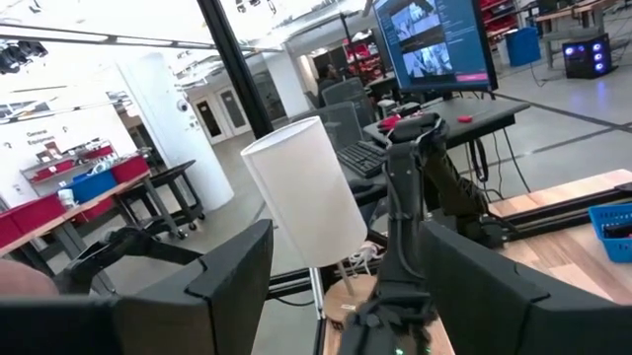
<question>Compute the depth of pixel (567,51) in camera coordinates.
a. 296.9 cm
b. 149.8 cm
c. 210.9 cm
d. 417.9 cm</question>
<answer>d. 417.9 cm</answer>
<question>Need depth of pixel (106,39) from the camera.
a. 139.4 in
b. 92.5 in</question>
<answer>a. 139.4 in</answer>
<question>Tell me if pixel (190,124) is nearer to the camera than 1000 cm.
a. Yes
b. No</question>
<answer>a. Yes</answer>
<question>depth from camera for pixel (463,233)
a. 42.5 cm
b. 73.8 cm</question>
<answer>b. 73.8 cm</answer>
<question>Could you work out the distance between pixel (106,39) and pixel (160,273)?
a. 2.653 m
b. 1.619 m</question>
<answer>a. 2.653 m</answer>
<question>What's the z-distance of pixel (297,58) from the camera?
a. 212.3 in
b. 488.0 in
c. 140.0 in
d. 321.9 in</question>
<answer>a. 212.3 in</answer>
